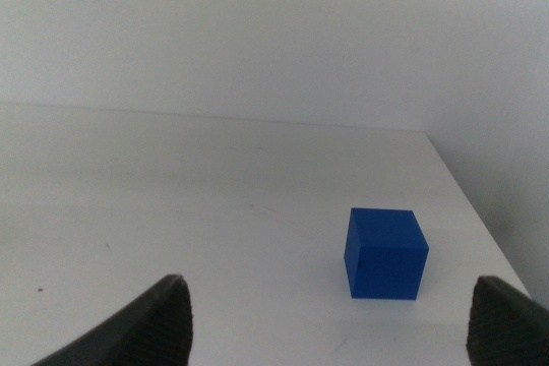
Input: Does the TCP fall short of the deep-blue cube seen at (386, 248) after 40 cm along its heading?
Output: no
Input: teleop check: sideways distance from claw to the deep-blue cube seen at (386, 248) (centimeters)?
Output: 4.9 cm to the right
